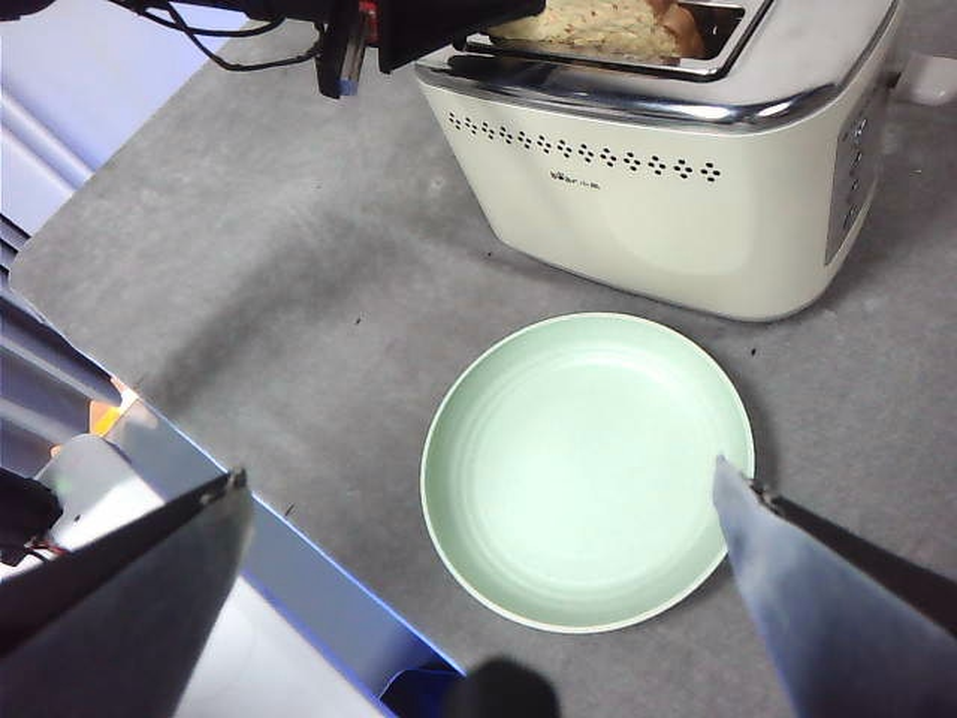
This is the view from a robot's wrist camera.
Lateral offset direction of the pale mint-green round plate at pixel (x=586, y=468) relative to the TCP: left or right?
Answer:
Right, as far as I can tell.
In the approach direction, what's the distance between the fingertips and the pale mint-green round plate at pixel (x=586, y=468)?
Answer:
248 millimetres in the pointing direction.
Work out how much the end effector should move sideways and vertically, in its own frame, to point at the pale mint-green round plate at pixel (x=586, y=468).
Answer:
Move 60 millimetres right and 143 millimetres down.
